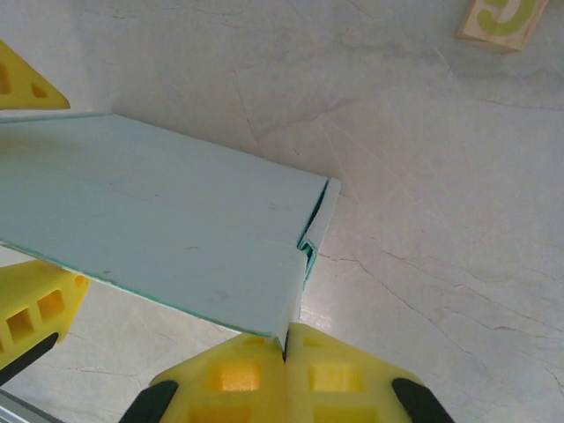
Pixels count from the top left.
<question>How far forward is the small wooden tile at 502,22, measured from the fingertips along where the gripper points?
A. 4 in
B. 7 in</question>
<answer>A</answer>
<question>What left/right and up/down correction puts the small wooden tile at 502,22 dead ahead of the jaws?
A. left: 4 in / up: 3 in
B. left: 4 in / down: 3 in
C. right: 4 in / up: 3 in
D. right: 4 in / down: 3 in</question>
<answer>C</answer>
